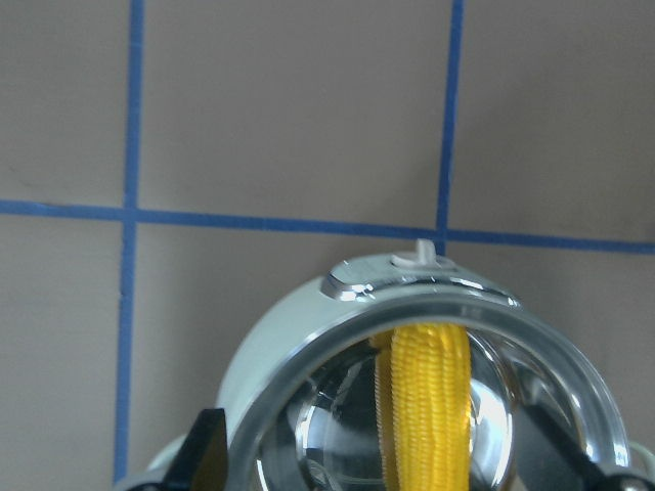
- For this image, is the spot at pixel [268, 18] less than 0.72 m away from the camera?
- Yes.
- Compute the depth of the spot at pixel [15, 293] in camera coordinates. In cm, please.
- 34 cm.
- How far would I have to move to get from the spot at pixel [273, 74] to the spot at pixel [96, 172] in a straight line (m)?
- 0.15 m.
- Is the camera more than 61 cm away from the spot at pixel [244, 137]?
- No.
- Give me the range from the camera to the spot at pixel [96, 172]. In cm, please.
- 34 cm.
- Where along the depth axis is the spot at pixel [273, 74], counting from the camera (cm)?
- 36 cm.
